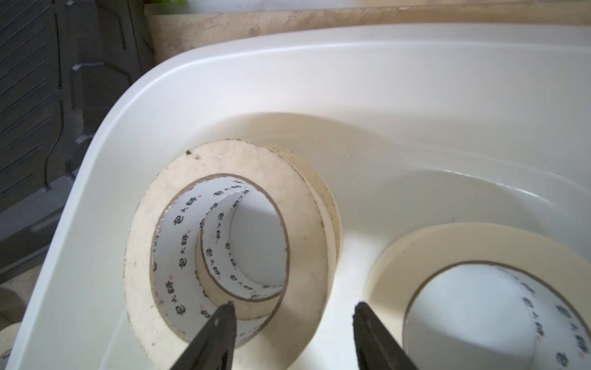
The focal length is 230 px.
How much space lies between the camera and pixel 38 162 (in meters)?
0.16

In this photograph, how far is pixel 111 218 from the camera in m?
0.13

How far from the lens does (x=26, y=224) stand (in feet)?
0.52

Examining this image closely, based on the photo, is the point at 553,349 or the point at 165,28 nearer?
the point at 553,349

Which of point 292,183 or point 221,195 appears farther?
point 221,195

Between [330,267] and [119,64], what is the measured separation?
0.22 m

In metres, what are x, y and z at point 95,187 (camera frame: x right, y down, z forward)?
(-0.113, 0.001, 0.125)

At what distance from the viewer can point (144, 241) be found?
114 mm

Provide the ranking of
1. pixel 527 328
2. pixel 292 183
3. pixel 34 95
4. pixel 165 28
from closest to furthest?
pixel 292 183, pixel 527 328, pixel 34 95, pixel 165 28

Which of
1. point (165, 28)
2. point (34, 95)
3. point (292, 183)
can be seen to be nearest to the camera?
point (292, 183)

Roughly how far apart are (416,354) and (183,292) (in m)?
0.14

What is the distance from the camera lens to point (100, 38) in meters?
0.18

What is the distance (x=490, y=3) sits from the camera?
0.20m

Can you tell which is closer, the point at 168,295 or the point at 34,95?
the point at 168,295

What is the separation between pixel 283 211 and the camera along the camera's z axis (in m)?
0.10

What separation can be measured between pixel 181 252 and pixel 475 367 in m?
0.18

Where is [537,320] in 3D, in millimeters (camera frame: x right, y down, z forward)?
(130, 68, 122)

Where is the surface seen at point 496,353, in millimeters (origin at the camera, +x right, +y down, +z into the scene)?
(113, 88, 128)

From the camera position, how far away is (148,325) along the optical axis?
10.4cm

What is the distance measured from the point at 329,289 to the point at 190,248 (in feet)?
0.29

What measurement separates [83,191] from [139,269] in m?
0.05

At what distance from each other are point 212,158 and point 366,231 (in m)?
0.11

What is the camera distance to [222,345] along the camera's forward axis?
0.261 ft
